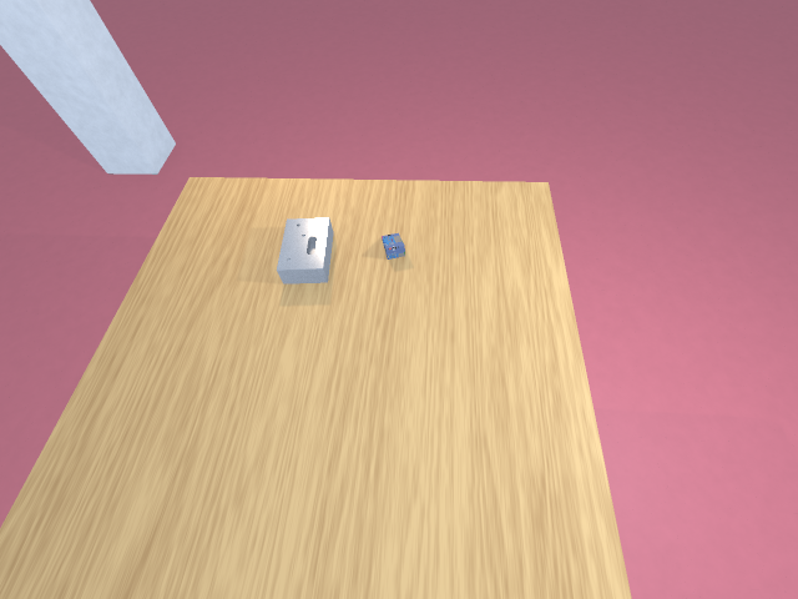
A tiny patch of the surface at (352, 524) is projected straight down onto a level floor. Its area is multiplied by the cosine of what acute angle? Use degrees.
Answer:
0
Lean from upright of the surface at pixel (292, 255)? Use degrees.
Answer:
90
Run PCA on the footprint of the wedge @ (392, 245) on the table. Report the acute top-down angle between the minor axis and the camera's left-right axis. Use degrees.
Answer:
9
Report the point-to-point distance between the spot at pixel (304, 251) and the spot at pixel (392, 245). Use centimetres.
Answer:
20.9
